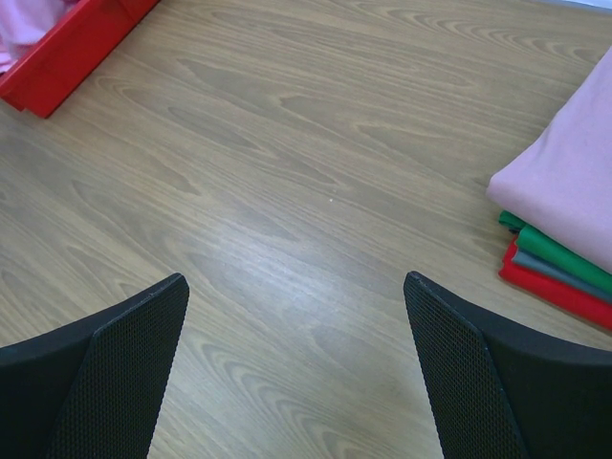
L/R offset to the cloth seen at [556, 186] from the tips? 7.0 inches right, more or less.
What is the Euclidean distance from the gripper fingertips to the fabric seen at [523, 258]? It measures 8.7 inches.
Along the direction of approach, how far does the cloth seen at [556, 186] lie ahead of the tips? About 4.2 inches.
